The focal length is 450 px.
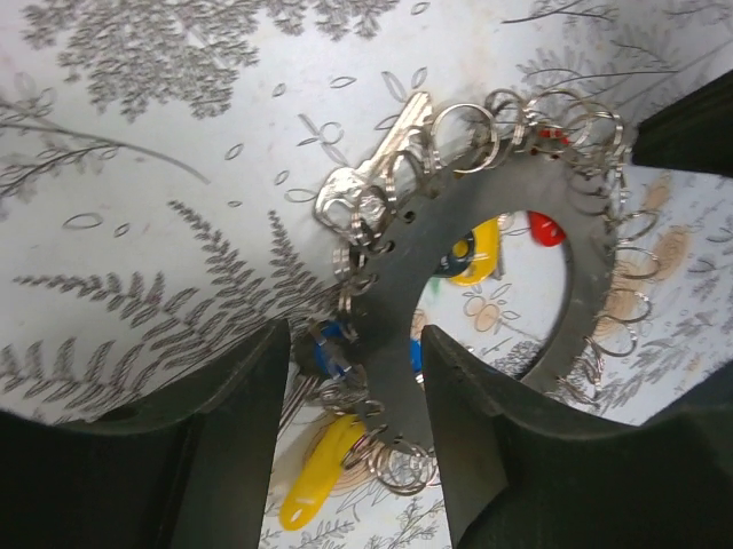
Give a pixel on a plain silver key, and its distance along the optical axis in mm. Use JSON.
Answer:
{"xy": [367, 172], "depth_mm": 145}

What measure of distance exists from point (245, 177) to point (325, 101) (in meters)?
0.033

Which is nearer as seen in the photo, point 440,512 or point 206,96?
point 206,96

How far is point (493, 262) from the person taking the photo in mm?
173

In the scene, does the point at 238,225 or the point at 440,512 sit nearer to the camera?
the point at 238,225

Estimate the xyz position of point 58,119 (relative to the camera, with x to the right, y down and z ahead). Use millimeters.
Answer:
(-72, -39, 108)

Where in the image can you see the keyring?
(504,195)

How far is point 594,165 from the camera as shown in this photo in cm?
18.5

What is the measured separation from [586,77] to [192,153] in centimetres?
14.6

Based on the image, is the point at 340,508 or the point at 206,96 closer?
the point at 206,96

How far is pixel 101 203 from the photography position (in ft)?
0.385

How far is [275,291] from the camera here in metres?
0.146

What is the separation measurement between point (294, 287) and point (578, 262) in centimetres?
13.0

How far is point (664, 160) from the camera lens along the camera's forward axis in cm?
16.5

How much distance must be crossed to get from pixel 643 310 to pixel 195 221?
22.7 cm

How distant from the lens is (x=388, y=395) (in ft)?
0.561

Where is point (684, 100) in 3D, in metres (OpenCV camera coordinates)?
(0.114, -0.062, 0.155)

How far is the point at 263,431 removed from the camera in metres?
0.115

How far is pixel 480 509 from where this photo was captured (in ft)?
0.261
